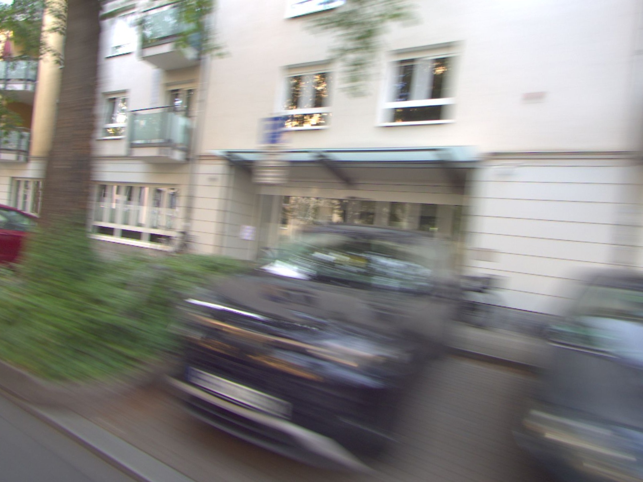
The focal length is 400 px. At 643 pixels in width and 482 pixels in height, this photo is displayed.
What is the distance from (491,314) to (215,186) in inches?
302

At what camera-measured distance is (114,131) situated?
14.6 meters

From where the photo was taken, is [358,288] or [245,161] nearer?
[358,288]

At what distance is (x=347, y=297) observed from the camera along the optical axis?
2945 mm

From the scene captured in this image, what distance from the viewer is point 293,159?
9826 mm

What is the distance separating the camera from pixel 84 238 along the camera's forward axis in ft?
14.2

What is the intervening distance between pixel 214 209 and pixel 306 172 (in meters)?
2.84

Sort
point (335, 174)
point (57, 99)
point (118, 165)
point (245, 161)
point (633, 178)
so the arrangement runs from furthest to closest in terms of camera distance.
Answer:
point (118, 165) > point (245, 161) > point (335, 174) > point (633, 178) > point (57, 99)

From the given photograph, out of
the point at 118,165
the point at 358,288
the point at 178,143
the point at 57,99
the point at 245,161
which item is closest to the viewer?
the point at 358,288

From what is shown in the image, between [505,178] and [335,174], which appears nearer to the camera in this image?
[505,178]

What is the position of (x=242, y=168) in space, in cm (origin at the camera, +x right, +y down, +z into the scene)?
(-213, -190, 1067)

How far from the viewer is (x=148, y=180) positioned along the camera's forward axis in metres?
12.5

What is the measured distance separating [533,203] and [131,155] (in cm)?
1057

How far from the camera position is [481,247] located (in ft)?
25.6

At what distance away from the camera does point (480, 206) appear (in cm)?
786

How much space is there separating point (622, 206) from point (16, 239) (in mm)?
11355

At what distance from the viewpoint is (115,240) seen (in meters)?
13.4

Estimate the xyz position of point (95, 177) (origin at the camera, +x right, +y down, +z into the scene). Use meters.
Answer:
(-2.60, -0.70, 4.45)

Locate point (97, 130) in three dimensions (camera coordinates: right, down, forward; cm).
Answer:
(-256, -121, 445)

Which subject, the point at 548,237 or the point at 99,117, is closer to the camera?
the point at 99,117

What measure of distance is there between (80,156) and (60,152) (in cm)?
19

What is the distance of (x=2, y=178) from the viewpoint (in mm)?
17299

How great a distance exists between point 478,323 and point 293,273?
5.36 meters
